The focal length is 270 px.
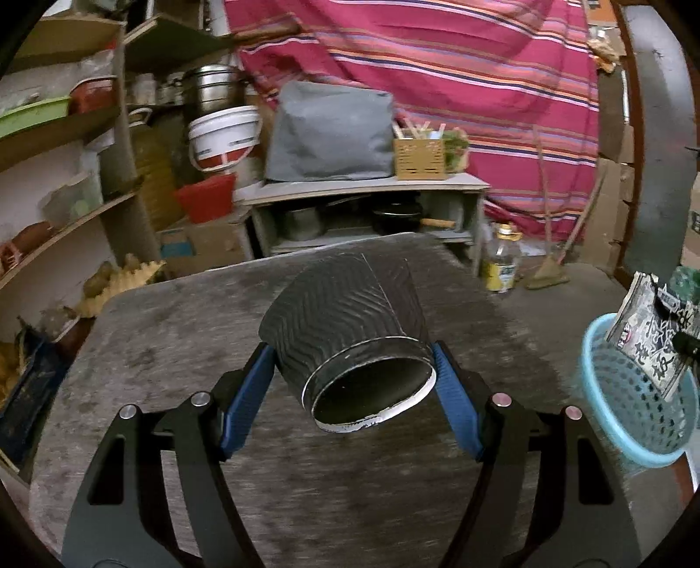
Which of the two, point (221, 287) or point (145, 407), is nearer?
point (145, 407)

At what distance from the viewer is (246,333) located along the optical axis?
0.34 m

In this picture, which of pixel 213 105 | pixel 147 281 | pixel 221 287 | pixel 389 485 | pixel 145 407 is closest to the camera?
pixel 389 485

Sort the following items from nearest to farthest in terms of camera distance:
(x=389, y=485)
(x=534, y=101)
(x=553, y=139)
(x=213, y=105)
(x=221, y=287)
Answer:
(x=389, y=485)
(x=221, y=287)
(x=213, y=105)
(x=534, y=101)
(x=553, y=139)

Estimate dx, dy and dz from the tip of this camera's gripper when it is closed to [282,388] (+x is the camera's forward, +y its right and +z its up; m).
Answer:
(0.129, -0.069, -0.080)

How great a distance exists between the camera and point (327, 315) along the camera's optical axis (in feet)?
0.35

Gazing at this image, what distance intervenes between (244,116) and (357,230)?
2.068 ft

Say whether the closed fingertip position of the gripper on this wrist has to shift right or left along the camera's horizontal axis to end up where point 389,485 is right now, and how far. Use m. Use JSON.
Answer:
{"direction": "right", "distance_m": 0.031}

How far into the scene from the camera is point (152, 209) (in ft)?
2.38

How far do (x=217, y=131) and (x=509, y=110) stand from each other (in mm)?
1255

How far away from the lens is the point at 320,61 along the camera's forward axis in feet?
2.76

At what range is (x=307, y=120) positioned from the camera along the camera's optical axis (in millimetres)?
759

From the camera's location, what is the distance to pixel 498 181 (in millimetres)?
1098

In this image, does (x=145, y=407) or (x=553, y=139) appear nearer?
(x=145, y=407)

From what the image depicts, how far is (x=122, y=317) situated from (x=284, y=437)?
1.381 ft

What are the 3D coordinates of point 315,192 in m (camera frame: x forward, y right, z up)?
(0.777, -0.102, 0.260)

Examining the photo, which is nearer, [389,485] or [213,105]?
[389,485]

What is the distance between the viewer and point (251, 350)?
1.024 feet

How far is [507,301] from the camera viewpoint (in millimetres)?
1078

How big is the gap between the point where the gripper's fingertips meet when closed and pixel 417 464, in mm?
135

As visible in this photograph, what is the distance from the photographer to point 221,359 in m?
0.30

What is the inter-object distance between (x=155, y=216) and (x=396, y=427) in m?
0.96

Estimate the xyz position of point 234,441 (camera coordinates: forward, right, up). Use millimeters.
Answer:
(63, -33, -47)

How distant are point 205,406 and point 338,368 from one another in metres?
0.05

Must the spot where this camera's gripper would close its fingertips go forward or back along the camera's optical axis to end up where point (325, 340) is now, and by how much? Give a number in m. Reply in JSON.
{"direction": "back", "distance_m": 0.031}

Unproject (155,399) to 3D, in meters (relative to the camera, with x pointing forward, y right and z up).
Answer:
(0.242, -0.238, -0.147)

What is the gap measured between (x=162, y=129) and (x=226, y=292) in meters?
0.92
